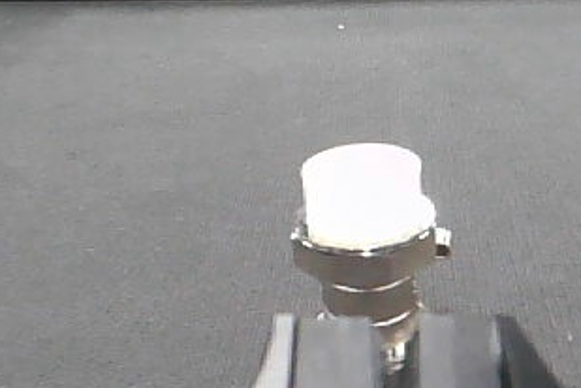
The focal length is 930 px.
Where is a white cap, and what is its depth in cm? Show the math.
Pixel: (363, 200)
Edges: (305, 204), (420, 189)
Apparent size = √((420 - 305)² + (204 - 189)²) = 116 px
True size ≈ 3.8 cm
Distance from the camera = focal length × true size / apparent size = 930 × 3.8 / 116 = 30.5 cm
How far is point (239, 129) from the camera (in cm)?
61.2
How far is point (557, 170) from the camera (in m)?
0.539
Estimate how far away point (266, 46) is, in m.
0.779
